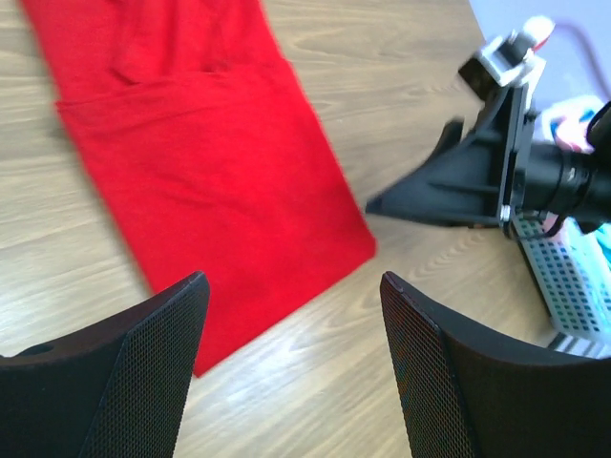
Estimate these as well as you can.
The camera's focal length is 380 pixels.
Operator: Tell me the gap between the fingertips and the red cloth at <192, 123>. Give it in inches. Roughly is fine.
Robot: 8 inches
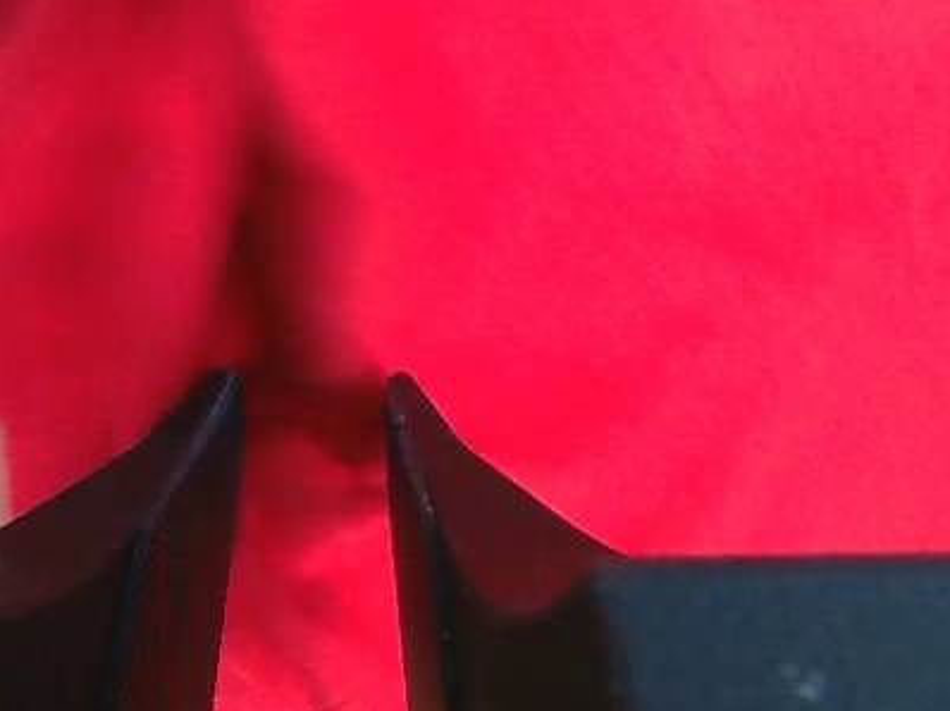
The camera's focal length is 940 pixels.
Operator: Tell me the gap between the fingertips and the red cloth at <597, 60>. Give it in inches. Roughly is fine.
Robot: 3 inches
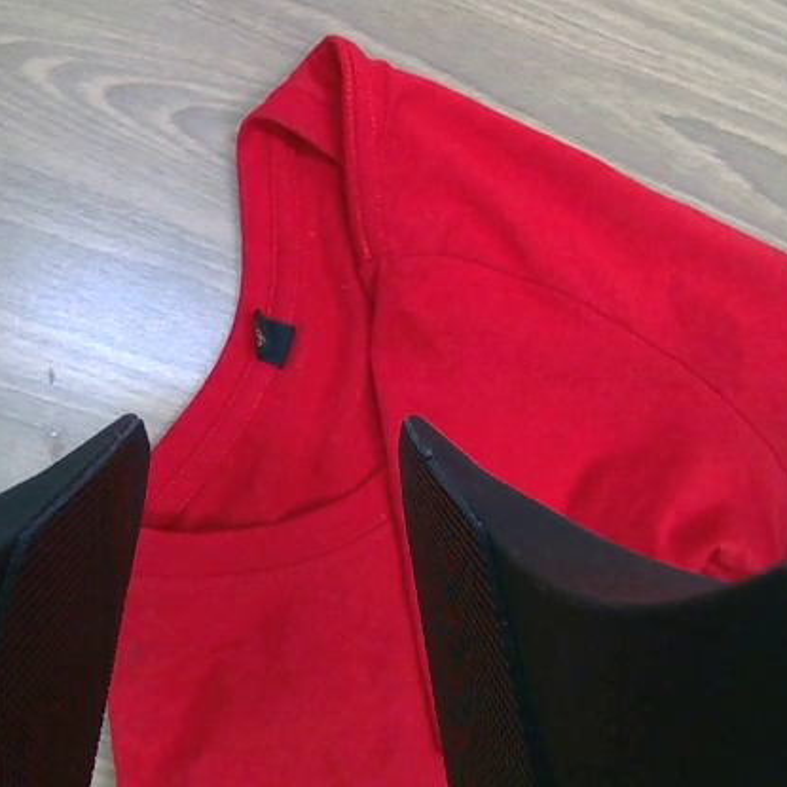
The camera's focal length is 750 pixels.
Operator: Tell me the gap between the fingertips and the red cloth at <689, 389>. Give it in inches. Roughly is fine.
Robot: 9 inches
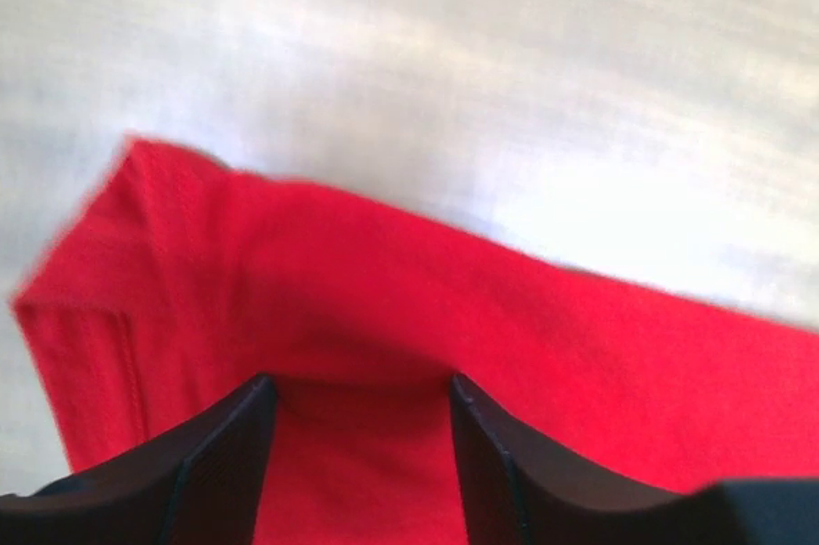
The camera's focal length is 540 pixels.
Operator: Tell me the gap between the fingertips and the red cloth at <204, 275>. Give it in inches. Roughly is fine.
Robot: 2 inches
